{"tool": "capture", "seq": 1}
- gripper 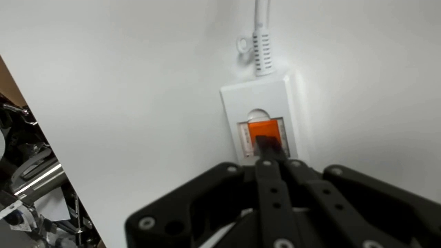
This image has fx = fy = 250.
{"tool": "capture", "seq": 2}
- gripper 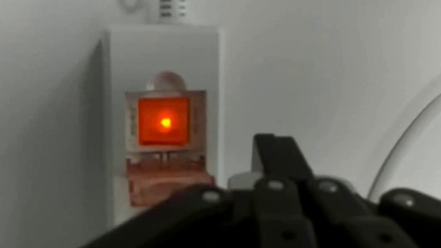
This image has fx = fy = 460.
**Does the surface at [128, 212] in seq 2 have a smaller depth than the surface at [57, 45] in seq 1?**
Yes.

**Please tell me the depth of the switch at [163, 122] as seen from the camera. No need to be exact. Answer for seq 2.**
Approx. 18 cm.

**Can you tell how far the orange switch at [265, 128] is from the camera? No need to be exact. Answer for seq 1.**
Approx. 17 cm.

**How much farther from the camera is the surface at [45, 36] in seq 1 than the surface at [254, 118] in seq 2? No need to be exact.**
4 cm.

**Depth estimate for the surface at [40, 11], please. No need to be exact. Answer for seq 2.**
Approx. 20 cm.

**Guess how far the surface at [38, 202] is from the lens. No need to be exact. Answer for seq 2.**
Approx. 22 cm.

